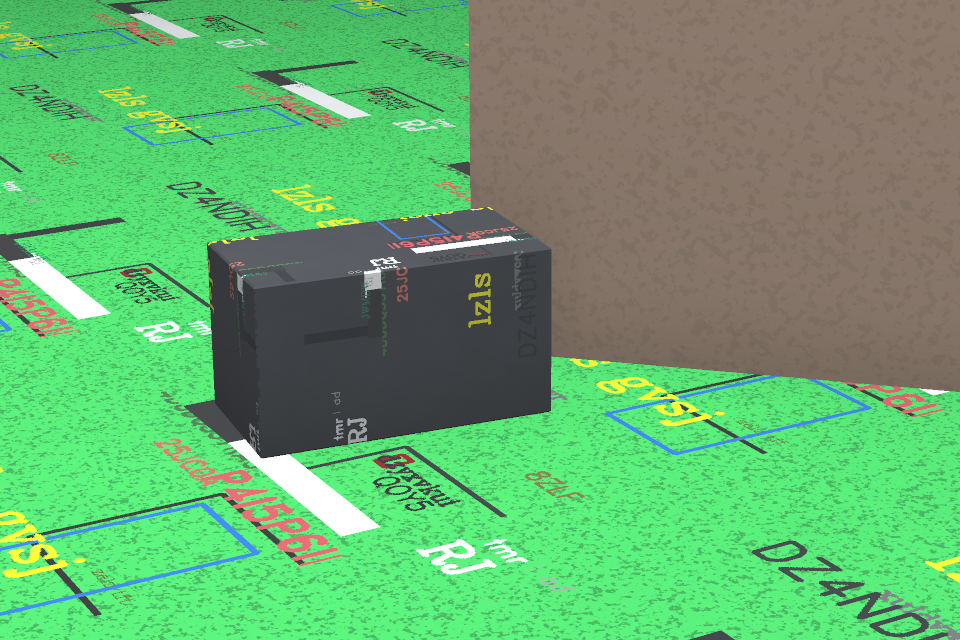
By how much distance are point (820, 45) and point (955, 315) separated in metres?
0.127

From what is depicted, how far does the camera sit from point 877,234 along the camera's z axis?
928mm

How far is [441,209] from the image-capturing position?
120.3 cm

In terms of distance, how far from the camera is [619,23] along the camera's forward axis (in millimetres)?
928

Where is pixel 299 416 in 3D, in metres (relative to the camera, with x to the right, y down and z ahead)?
(-0.071, 0.038, 0.877)

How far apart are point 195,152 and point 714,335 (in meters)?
0.461

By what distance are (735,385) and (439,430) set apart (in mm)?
135

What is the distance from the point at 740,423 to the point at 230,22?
0.863m

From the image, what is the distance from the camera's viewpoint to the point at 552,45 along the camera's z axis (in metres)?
0.938

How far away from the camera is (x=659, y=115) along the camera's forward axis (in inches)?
36.85

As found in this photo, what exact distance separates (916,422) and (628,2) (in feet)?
0.689

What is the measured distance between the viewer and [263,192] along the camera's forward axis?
4.058ft

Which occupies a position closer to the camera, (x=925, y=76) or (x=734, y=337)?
(x=925, y=76)

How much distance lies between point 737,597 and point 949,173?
24.1cm

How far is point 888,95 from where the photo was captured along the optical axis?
908 millimetres

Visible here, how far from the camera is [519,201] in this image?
0.965m

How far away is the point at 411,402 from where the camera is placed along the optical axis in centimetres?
89.5

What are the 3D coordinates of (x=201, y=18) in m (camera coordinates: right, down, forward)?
(-0.212, -0.229, 1.690)

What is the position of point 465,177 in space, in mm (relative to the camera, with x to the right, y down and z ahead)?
(-8, -81, 1263)
